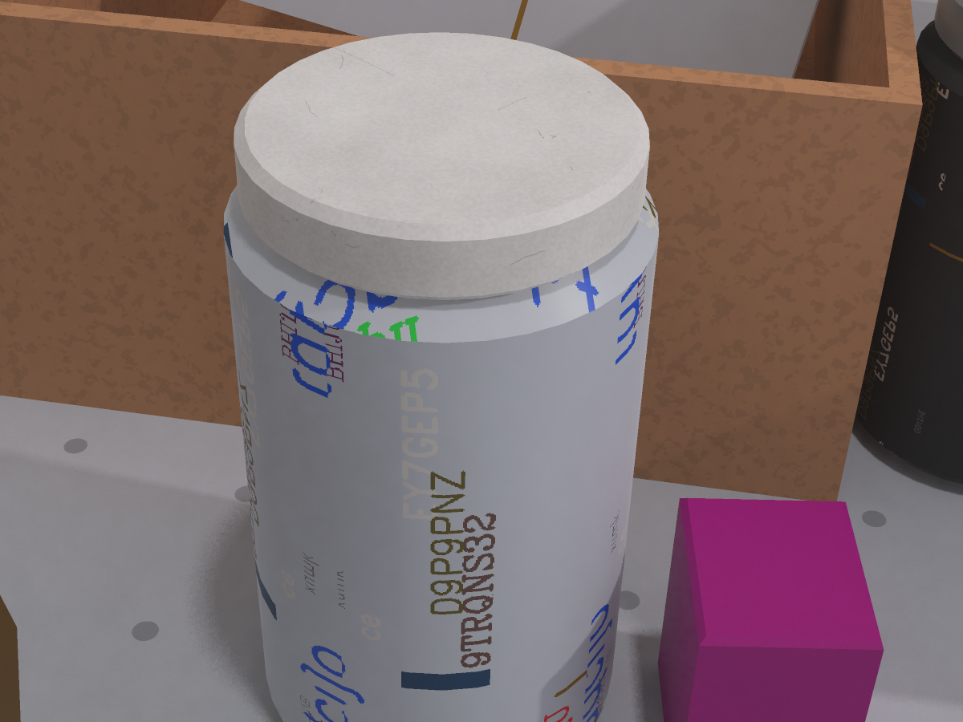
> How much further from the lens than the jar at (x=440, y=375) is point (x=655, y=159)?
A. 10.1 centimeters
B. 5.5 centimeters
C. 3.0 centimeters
A. 10.1 centimeters
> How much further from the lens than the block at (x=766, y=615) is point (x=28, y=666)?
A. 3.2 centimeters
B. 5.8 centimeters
B. 5.8 centimeters
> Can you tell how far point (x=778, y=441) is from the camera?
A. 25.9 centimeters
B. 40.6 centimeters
B. 40.6 centimeters
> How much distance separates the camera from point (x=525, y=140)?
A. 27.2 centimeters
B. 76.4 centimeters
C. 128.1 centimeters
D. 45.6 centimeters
A. 27.2 centimeters
